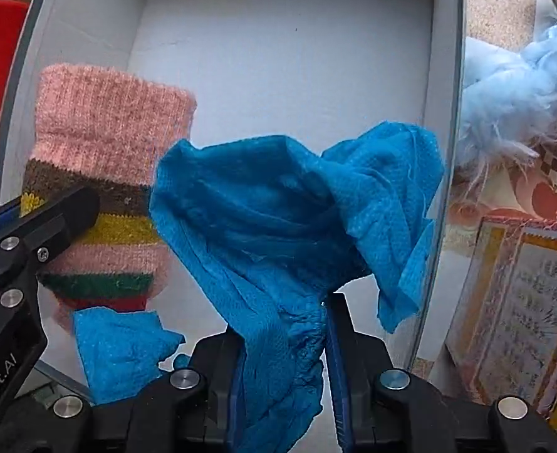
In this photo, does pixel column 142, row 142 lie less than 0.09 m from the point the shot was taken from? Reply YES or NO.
NO.
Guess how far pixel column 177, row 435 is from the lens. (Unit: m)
0.065 m.
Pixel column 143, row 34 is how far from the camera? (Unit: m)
0.237 m.
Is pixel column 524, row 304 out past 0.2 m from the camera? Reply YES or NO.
NO.
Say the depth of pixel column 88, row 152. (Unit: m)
0.140 m.
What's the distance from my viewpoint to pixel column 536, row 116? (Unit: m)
0.141 m.
